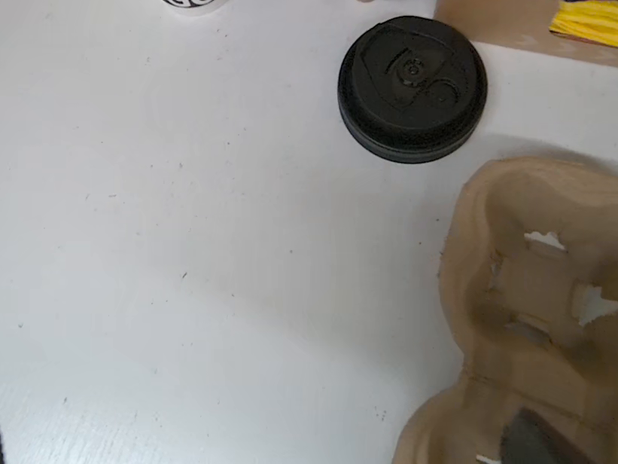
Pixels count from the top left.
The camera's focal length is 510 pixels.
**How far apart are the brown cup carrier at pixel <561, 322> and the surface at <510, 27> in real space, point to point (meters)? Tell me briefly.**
Somewhere around 0.159 meters.

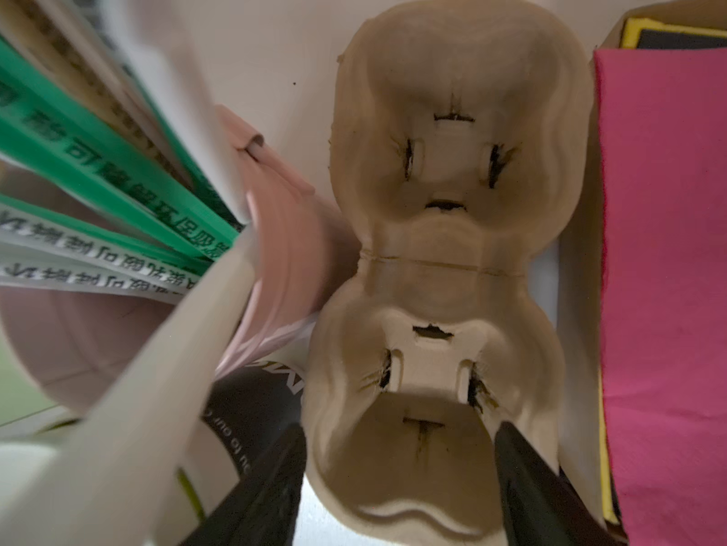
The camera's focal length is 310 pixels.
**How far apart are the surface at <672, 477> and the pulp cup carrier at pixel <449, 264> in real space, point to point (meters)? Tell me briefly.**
Somewhere around 0.121 meters.

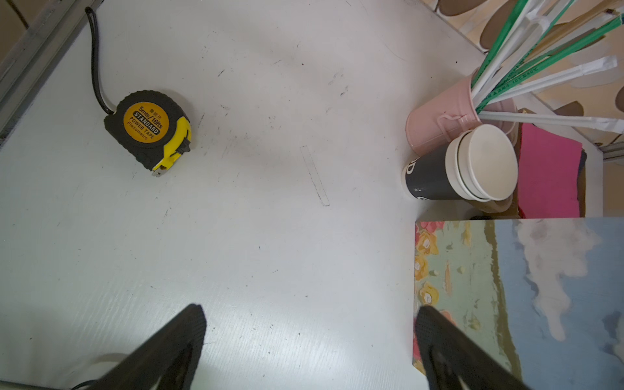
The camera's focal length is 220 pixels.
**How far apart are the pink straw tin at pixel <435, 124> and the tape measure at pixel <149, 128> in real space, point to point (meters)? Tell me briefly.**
Somewhere around 0.376 meters.

